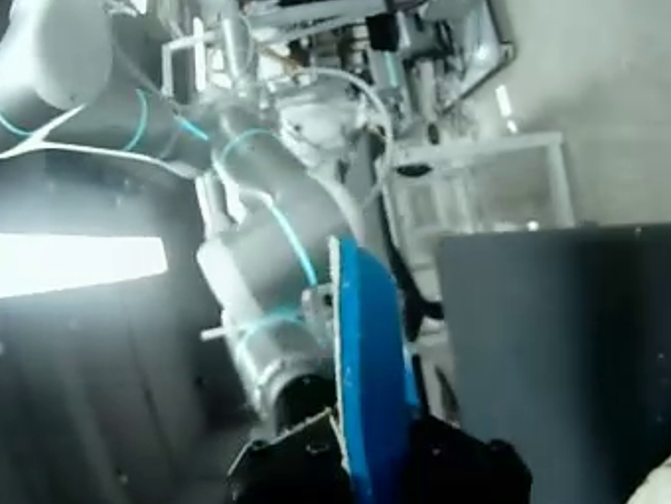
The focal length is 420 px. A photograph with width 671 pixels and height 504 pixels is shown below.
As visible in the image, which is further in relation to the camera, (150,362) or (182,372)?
(182,372)

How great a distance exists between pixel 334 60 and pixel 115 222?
291.0 cm

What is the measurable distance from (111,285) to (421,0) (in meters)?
3.976

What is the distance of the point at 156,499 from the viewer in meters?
3.663

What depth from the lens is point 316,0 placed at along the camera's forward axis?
6.133 feet

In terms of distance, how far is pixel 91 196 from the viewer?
11.869ft

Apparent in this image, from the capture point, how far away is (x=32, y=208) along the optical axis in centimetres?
261.7

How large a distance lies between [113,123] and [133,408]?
4.337 metres

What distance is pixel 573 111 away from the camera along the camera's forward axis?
120.3cm

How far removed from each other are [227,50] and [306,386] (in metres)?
1.660

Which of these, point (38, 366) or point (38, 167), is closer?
point (38, 366)

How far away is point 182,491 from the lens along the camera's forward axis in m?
4.177

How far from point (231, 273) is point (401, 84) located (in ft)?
9.929

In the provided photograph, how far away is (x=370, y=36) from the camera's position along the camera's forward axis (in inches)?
84.08

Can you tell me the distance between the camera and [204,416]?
19.300ft

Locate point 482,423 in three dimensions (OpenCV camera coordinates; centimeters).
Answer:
(23.3, 27.9, 60.5)

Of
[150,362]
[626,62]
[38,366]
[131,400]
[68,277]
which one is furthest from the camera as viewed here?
[150,362]

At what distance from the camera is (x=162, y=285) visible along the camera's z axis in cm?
537.8

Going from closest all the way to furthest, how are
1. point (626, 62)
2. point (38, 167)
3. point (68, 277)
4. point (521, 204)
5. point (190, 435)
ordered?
1. point (626, 62)
2. point (521, 204)
3. point (68, 277)
4. point (38, 167)
5. point (190, 435)

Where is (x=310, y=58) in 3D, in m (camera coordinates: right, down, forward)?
(-0.262, -1.776, 3.551)

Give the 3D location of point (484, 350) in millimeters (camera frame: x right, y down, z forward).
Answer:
(206, 138, 544)

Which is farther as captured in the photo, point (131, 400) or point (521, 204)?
point (131, 400)

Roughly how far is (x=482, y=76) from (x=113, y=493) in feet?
12.058
